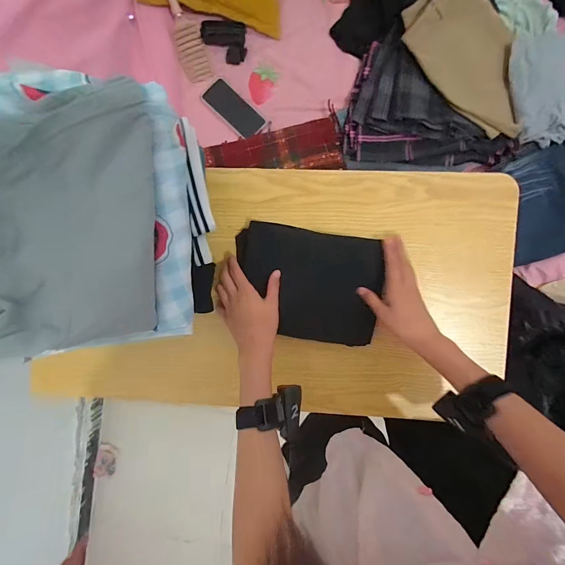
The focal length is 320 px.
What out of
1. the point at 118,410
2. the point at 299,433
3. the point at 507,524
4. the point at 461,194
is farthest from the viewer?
the point at 118,410

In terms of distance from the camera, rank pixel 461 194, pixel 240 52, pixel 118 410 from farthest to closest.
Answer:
pixel 118 410 → pixel 240 52 → pixel 461 194

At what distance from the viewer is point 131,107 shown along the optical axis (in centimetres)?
29.2

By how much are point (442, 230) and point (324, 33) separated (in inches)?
23.86

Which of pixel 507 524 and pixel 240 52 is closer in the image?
pixel 507 524

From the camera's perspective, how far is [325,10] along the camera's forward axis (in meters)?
0.775

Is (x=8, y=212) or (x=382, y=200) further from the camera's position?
(x=382, y=200)

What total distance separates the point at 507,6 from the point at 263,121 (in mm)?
609

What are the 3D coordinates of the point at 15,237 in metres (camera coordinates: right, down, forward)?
(-0.256, -0.044, 0.305)

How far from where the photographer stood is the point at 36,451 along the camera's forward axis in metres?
1.027

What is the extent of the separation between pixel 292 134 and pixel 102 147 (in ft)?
1.746

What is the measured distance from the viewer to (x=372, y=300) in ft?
1.509

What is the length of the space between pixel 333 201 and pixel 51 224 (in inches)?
14.70

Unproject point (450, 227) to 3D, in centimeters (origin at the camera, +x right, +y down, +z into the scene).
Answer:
(26.7, -8.7, 50.4)

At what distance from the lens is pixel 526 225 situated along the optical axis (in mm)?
777

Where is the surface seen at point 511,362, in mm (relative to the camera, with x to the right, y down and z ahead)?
(524, 184, 723)

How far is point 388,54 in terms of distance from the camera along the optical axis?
2.361ft

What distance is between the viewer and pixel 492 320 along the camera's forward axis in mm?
504

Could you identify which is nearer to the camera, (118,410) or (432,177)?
(432,177)

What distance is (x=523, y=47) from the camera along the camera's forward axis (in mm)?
713

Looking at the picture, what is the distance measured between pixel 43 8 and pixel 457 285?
83.6 centimetres

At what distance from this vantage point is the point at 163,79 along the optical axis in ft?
2.513

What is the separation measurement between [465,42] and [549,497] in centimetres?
83.7
